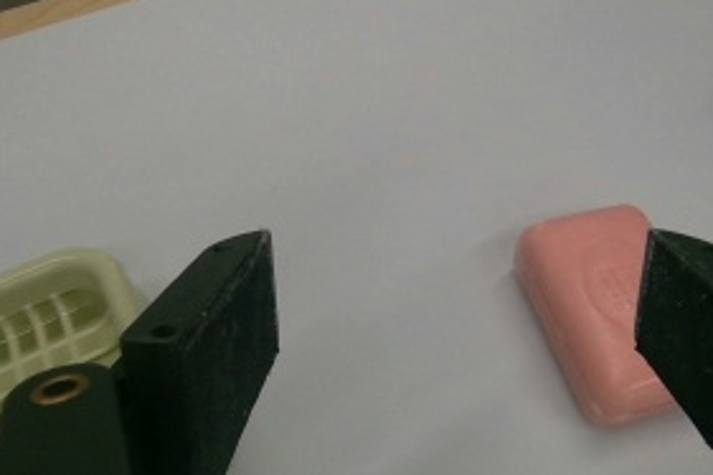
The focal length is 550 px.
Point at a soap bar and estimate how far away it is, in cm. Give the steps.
Location: (577, 250)
Edge pixels: (577, 214), (607, 425)
Size in the image = √((607 - 577)² + (425 - 214)²) = 213 px
Real size ≈ 7.8 cm
Depth = focal length × real size / size in the image = 550 × 7.8 / 213 = 20.1 cm
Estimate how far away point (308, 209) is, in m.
0.248
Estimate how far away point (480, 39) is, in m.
0.330
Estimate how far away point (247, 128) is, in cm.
27.9
